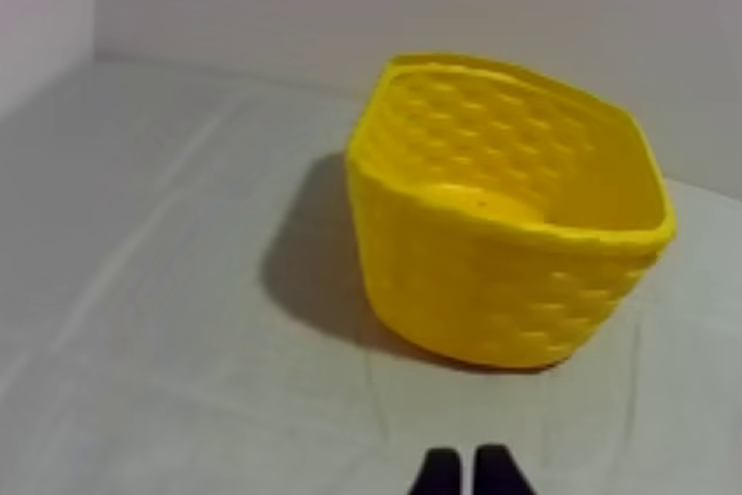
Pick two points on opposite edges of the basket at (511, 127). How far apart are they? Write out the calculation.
True size ≈ 16.9 cm
Opposite edges: (348, 160), (641, 273)
Size in pixels = sqrt((641 - 348)^2 + (273 - 160)^2) = 314 px
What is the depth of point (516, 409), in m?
0.396
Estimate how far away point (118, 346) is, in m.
0.357
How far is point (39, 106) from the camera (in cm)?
53.7
